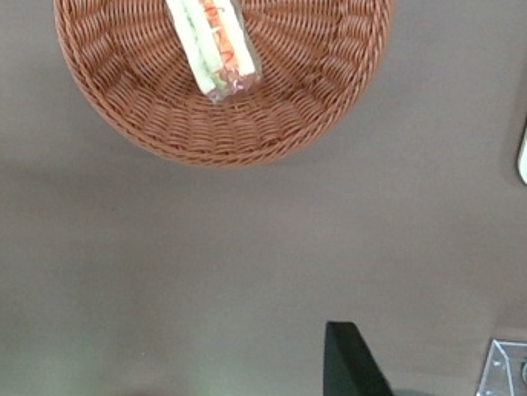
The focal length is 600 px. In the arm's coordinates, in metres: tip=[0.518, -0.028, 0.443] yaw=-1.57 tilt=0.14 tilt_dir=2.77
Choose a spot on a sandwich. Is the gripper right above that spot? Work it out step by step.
Sandwich: at (209, 17)
Where the gripper would land: (200, 91)
Error right in the picture ≈ 0.006 m
Error up in the picture ≈ 0.053 m
Picture right, in the arm's axes = (cos(yaw), sin(yaw)) = (cos(-1.57), sin(-1.57)) = (0.001, -1.000)
Picture up, in the arm's axes = (-sin(yaw), cos(yaw)) = (1.000, 0.001)
Move = error right × picture right + error up × picture up = 0.006 × (0.001, -1.000) + 0.053 × (1.000, 0.001) = (0.053, -0.006) m
Target = tip + move = (0.518, -0.028) + (0.053, -0.006) = (0.571, -0.034) m
Length of the move = √(0.053² + (-0.006)²) = 0.053 m
Lined up (within 0.02 m)? 0.053 ≥ 0.02, so no
